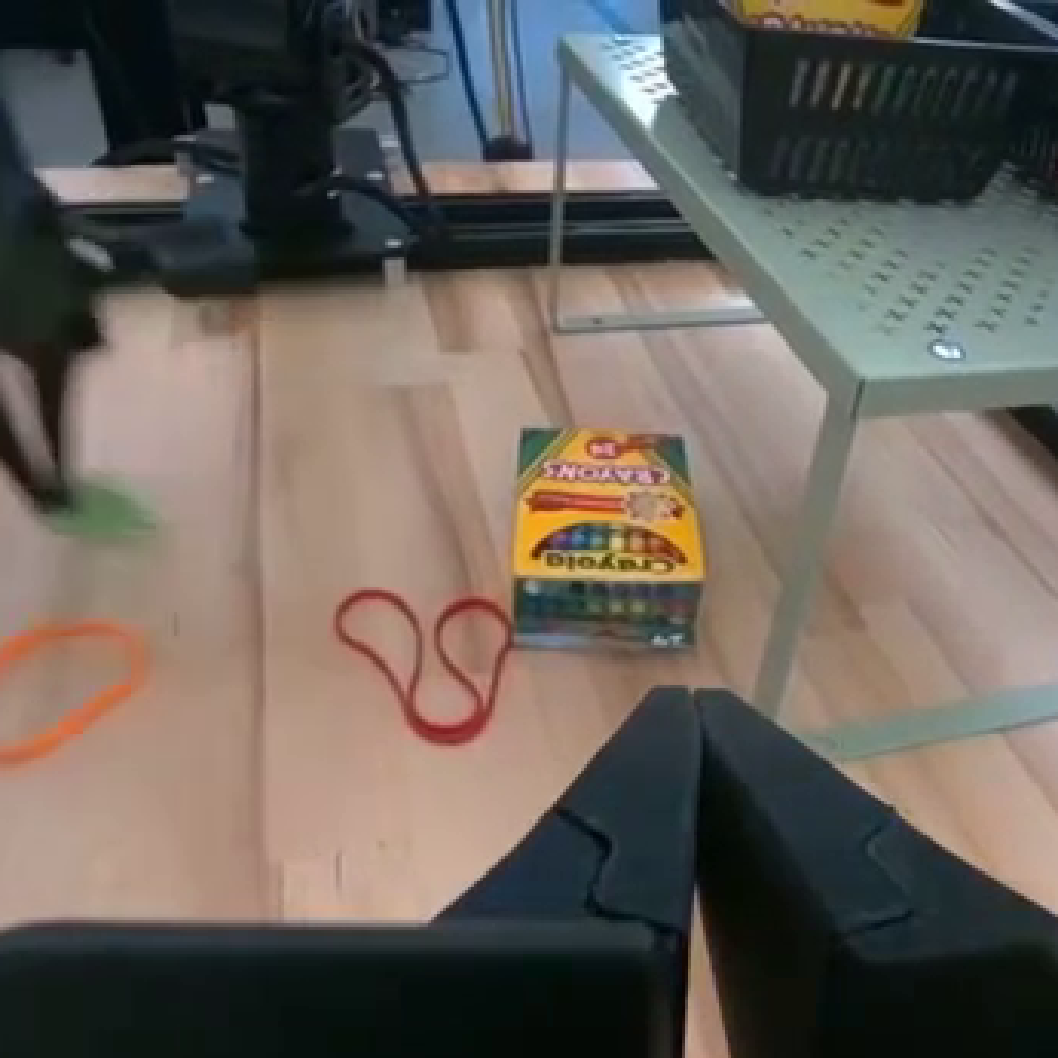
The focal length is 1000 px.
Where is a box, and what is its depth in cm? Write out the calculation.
Pixel: (610, 567)
Edge pixels: (515, 538), (701, 538)
Size in the image = 701 - 515 = 186 px
Physical size: about 7.3 cm
Distance = focal length * physical size / size in the image = 1000 * 7.3 / 186 = 39.2 cm
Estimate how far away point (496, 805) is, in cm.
32.0
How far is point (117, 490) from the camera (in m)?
0.407
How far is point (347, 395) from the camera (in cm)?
49.4
